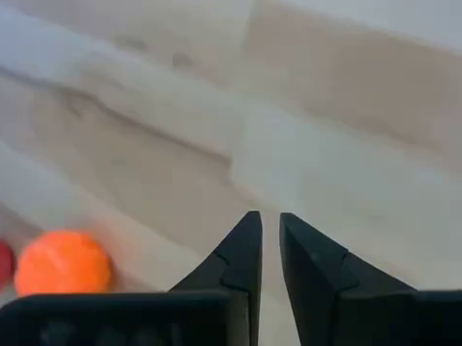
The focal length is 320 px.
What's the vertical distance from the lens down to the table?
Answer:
about 0.145 m
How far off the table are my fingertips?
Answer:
about 0.043 m
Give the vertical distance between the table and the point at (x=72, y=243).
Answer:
about 0.022 m
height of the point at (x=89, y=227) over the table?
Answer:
about 0.000 m
